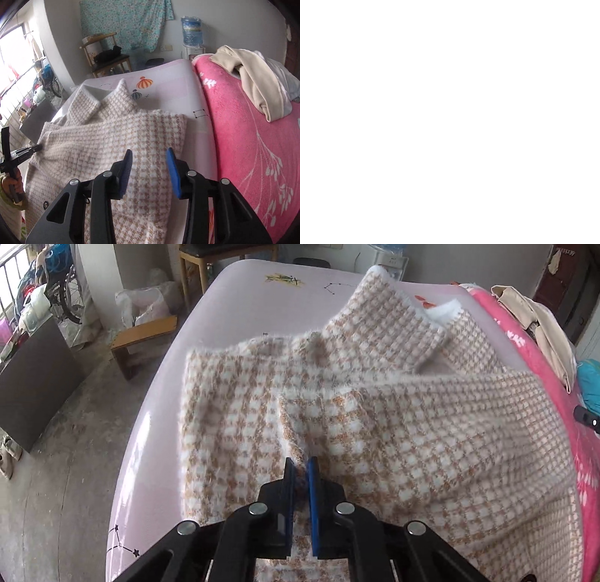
Looking through the camera, the coat at pixel (112, 143) is about 8.0 in away.
Between point (144, 45) and point (141, 96), the lens is nearest to point (141, 96).
Relative to the camera, point (81, 75) sits at a depth of 52.6 in.
The range from the camera to point (122, 154) is 7.3 in.
